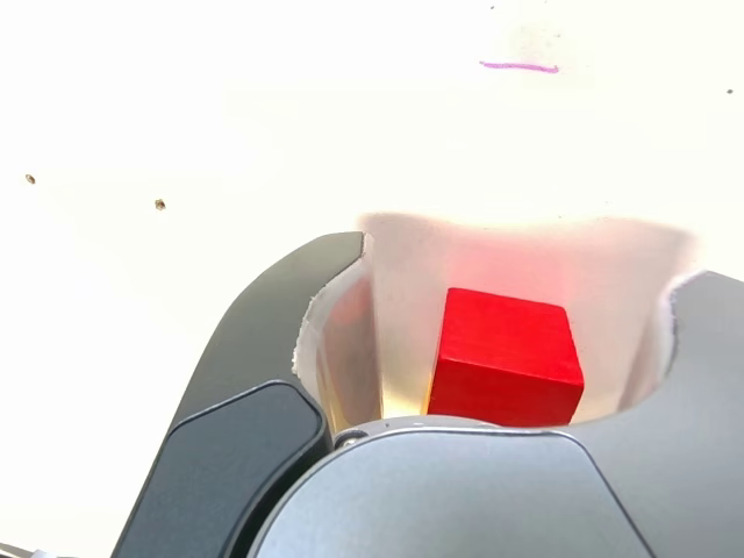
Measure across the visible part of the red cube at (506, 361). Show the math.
Actual size ≈ 4.0 cm
Edge pixels: (438, 349), (581, 375)
Size in the image = √((581 − 438)² + (375 − 349)²) = 145 px
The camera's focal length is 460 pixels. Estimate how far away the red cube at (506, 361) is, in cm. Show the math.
Depth = focal length × actual size ÷ size in the image = 460 × 4.0 ÷ 145 = 12.7 cm
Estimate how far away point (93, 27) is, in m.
0.14
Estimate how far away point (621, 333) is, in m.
0.15
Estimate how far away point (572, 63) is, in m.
0.12
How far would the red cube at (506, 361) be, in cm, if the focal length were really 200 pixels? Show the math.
Depth = focal length × actual size ÷ size in the image = 200 × 4.0 ÷ 145 = 5.5 cm
